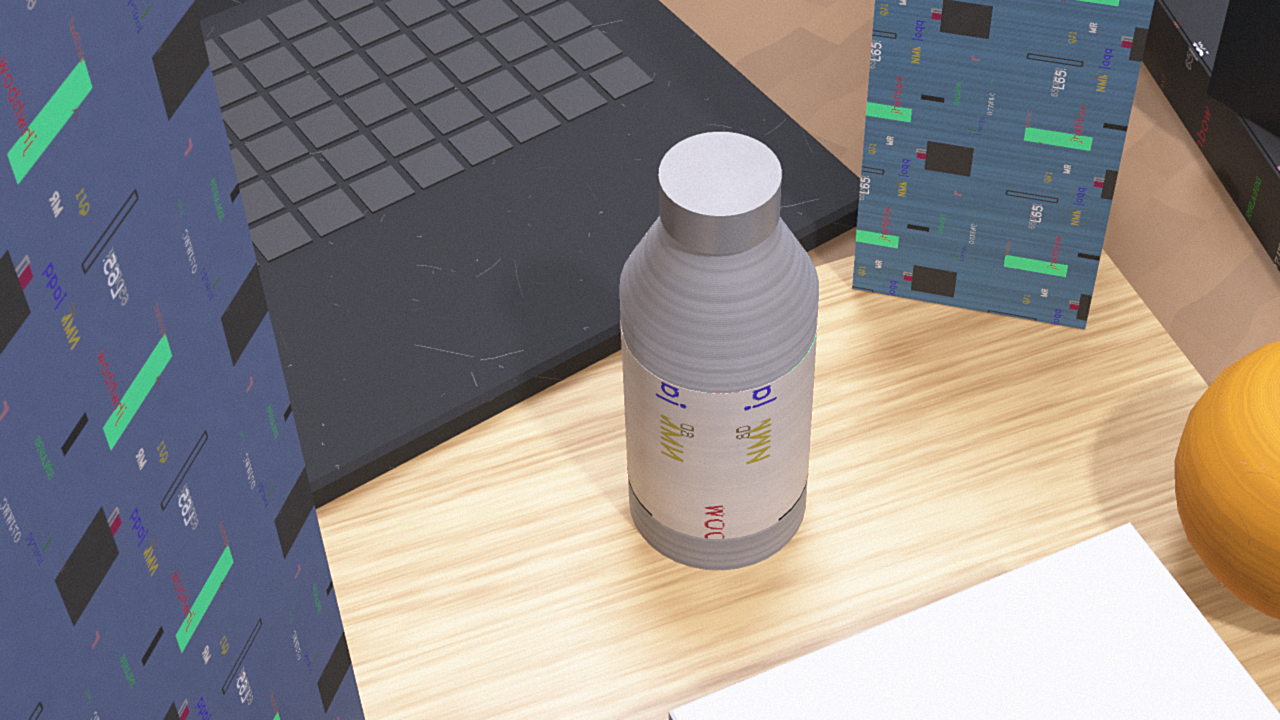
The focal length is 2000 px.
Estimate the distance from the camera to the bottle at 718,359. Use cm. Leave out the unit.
50.1
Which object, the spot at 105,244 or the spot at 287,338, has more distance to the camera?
spot at 287,338
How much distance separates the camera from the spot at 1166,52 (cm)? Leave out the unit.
69.0
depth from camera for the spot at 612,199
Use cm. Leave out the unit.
65.3
